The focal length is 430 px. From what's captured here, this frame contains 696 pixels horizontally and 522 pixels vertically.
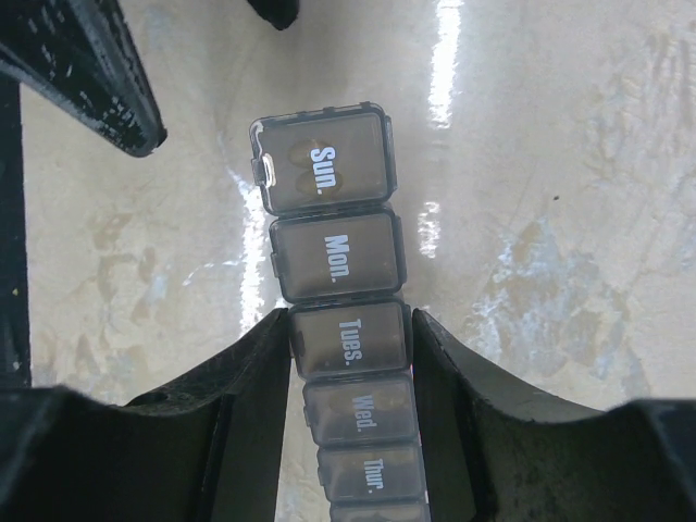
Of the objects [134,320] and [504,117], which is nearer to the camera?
[504,117]

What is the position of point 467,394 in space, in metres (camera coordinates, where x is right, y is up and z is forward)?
(0.021, -0.024, 0.079)

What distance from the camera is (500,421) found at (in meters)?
0.060

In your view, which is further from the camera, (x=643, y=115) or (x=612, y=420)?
(x=643, y=115)

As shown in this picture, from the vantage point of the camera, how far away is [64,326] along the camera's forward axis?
0.231 metres

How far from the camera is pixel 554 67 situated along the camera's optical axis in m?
0.202

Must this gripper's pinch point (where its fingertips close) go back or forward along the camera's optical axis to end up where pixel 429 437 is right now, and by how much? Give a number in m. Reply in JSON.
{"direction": "back", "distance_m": 0.036}

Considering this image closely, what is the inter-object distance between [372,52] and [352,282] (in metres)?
0.130

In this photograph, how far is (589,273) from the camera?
0.705 ft

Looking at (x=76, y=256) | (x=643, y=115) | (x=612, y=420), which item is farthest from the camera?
(x=76, y=256)

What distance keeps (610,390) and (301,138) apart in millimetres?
208

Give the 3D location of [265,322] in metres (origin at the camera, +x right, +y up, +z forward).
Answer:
(-0.027, -0.016, 0.128)

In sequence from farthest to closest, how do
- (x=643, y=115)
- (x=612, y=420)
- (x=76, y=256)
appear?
(x=76, y=256)
(x=643, y=115)
(x=612, y=420)

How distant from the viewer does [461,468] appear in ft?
0.267

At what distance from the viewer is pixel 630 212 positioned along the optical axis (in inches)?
8.26

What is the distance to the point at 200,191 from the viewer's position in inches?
8.56

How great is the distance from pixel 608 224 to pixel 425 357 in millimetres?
148

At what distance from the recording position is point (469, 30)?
20.1 cm

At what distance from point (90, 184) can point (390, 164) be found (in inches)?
6.98

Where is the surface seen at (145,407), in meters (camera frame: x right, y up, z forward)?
(-0.032, -0.021, 0.064)

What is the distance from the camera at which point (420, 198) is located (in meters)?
0.213

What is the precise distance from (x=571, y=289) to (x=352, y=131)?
0.511 ft

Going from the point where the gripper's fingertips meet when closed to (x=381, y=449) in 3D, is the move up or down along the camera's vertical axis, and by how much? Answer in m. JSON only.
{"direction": "down", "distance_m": 0.047}

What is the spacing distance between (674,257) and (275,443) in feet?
0.698

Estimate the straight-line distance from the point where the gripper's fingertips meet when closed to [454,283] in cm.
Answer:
8.7

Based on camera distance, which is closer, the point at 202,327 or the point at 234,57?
the point at 234,57

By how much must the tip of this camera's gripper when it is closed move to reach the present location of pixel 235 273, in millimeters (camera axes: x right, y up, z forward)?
(-62, 15, 73)
